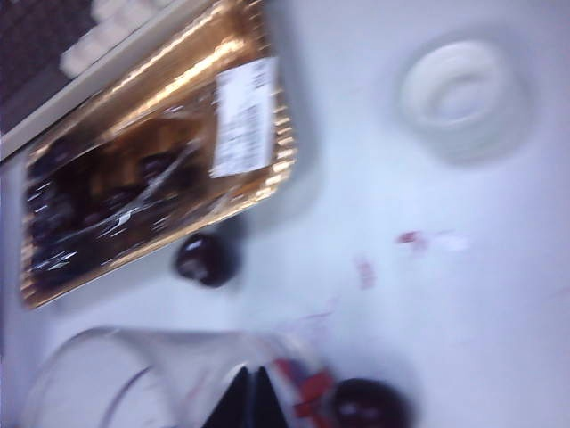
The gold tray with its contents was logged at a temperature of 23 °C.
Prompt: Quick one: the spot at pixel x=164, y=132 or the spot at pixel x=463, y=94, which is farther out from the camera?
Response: The spot at pixel x=164, y=132

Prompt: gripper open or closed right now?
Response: looks closed, or nearly so

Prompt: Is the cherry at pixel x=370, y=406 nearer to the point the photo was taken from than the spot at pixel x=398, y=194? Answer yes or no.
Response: Yes

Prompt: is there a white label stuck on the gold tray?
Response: Yes, there's a white printed label at one end of the gold tray.

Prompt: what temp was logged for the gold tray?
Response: The gold tray was logged at 23 °C.

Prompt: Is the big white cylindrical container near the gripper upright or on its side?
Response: on its side

